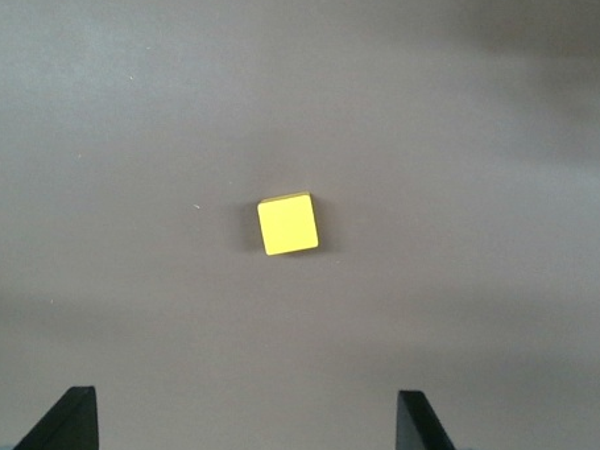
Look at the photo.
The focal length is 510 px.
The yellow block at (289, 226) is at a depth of 18.7 in.
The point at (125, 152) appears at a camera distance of 20.2 in.
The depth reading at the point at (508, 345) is 21.1 in.
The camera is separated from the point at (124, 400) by 21.7 in.
